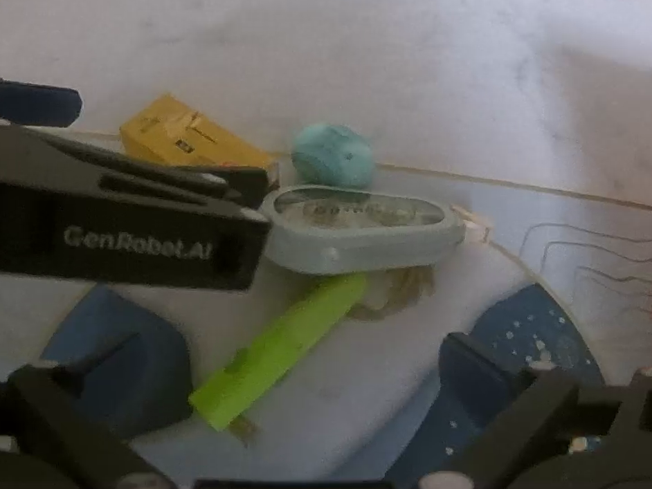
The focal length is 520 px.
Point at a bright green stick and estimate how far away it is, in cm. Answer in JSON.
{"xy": [284, 352], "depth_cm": 18.8}
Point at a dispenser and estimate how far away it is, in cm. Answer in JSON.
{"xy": [363, 231], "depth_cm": 19.9}
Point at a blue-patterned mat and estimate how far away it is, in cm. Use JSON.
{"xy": [522, 342], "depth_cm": 20.2}
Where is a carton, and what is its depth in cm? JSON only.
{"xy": [190, 141], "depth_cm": 22.5}
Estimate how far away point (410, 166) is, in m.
0.258
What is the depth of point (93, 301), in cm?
21.4
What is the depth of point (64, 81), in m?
0.301
